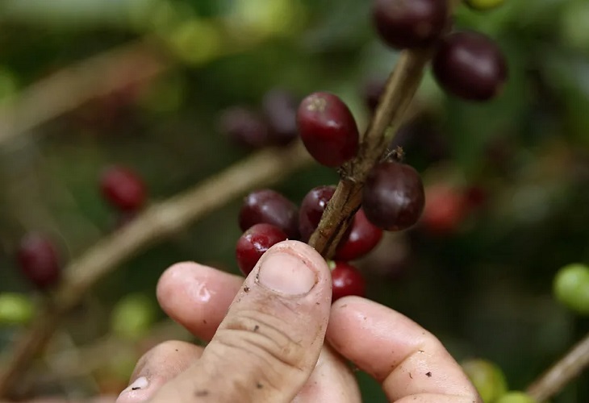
Prompt: How far apart are the coffee cherry at <469, 66> and the unripe green berry at <132, 317> in real space, point to point (centimeters)? A rough figure will do. Don't use digits.
Response: Fifteen centimetres

Prompt: how far away is the coffee cherry at <469, 66> from the camera in this shot
Report lengths in centimeters. A rough figure will do. Don't use digits.
Response: Eighteen centimetres

Prompt: Tell me whether point <475, 51> is closer to the camera than the unripe green berry at <132, 317>. (Y/N)
Response: Y

Prompt: the depth at point <495, 215> (centimeters)? A rough figure will do. Don't use digits.
Response: Thirty-three centimetres

Prompt: If I'm looking through this camera, how far away is point <222, 189> (centimeters)? A rough figure will do. Don't use digits.
Response: Twenty-nine centimetres

Prompt: Estimate the camera's range to point <144, 8>. Report lengths in centimeters. A rough figure will do. Don't use digits.
Response: Thirty-six centimetres

